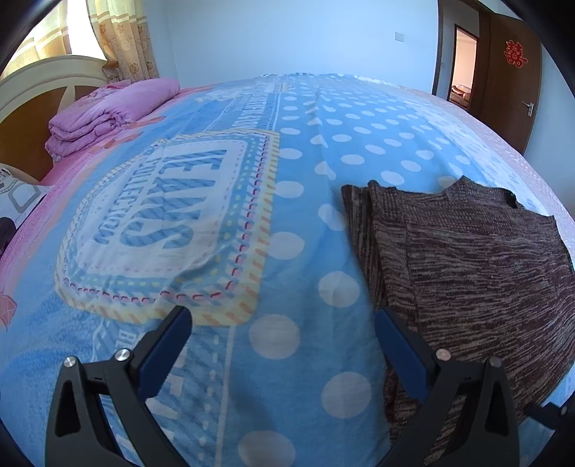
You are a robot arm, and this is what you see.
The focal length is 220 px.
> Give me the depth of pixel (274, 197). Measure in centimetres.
20.7 cm.
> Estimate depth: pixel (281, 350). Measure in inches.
4.7 in.
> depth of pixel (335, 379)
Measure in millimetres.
106 mm.
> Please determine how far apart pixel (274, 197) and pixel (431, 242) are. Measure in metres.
0.149 m.
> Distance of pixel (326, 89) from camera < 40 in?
Yes.
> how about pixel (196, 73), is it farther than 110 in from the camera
No.
